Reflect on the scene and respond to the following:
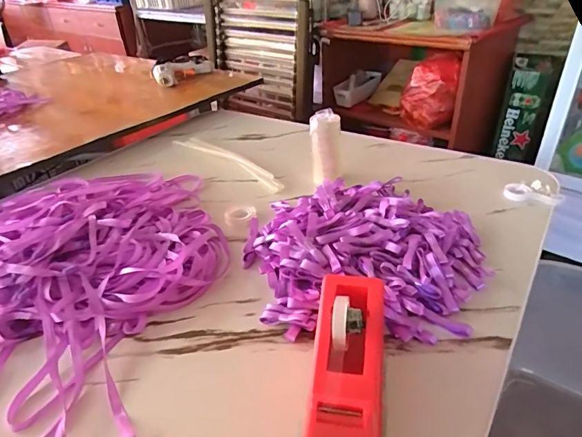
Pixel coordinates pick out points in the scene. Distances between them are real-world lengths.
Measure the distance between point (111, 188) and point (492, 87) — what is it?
158.3 cm

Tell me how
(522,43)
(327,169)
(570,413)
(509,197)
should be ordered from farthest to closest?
1. (522,43)
2. (570,413)
3. (327,169)
4. (509,197)

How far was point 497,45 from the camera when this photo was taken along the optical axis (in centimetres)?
141.6

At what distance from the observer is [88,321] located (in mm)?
447

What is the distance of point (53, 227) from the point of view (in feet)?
1.698

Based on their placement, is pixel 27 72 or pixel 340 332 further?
pixel 27 72

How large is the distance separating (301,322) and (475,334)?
0.582 ft

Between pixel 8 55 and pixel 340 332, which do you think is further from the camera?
pixel 8 55

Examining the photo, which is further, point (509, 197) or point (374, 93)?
point (374, 93)

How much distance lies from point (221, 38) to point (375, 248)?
1.848 m

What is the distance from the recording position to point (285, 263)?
481 millimetres

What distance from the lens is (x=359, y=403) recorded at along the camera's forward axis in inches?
11.26

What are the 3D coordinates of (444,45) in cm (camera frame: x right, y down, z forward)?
(52.1, -59.0, 138.4)

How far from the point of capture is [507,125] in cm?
163.0

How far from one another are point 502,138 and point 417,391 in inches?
61.54

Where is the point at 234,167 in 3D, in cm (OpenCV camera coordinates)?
(-10.3, -9.3, 74.4)

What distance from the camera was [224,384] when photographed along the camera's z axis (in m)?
0.388

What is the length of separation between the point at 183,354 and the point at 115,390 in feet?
0.227

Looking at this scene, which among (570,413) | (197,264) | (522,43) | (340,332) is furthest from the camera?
(522,43)

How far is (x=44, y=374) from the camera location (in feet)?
1.302

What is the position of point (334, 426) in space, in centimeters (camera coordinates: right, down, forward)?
(3.1, 14.9, 29.2)

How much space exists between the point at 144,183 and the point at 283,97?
1.465 m

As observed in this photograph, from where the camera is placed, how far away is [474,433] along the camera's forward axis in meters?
0.338
